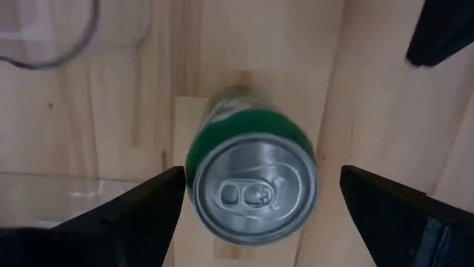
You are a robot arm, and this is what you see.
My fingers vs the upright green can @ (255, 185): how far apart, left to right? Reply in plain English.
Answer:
0.3 centimeters left, approximately.
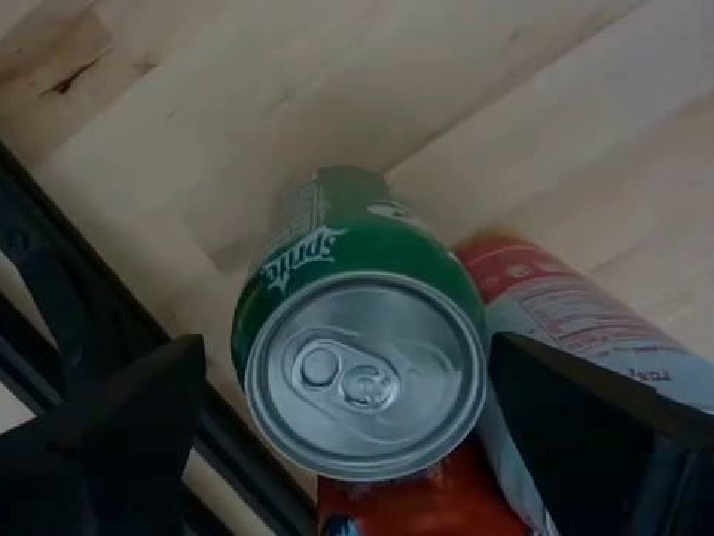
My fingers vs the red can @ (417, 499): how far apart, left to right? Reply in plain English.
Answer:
2.4 centimeters right, approximately.
